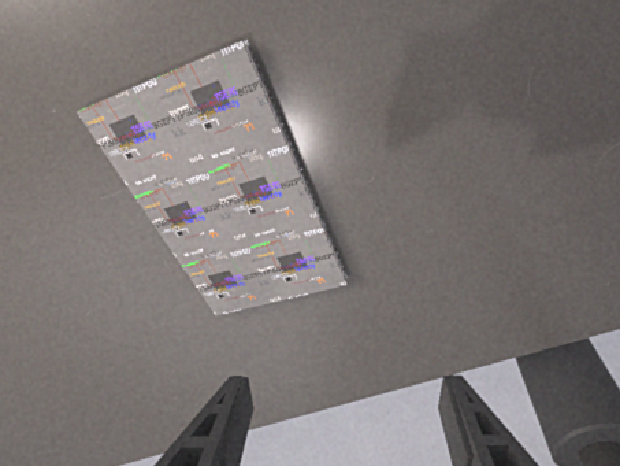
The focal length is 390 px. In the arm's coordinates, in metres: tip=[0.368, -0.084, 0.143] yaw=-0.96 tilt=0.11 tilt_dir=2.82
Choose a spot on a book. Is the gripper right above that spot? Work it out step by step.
Book: pixel (221, 181)
Going straight down, the gripper lands at: (364, 205)
Error right in the picture ≈ -0.097 m
Error up in the picture ≈ 0.019 m
Picture right, in the arm's axes = (cos(yaw), sin(yaw)) = (cos(-0.96), sin(-0.96)) = (0.574, -0.819)
Picture up, in the arm's axes = (-sin(yaw), cos(yaw)) = (0.819, 0.574)
Move = error right * picture right + error up * picture up = -0.097 * (0.574, -0.819) + 0.019 * (0.819, 0.574) = (-0.040, 0.090) m
Goal = tip + move = (0.368, -0.084) + (-0.040, 0.090) = (0.328, 0.006) m
Distance to move = sqrt((-0.040)^2 + 0.090^2) = 0.098 m
Lined up (within 0.02 m)? 0.098 >= 0.02, so no
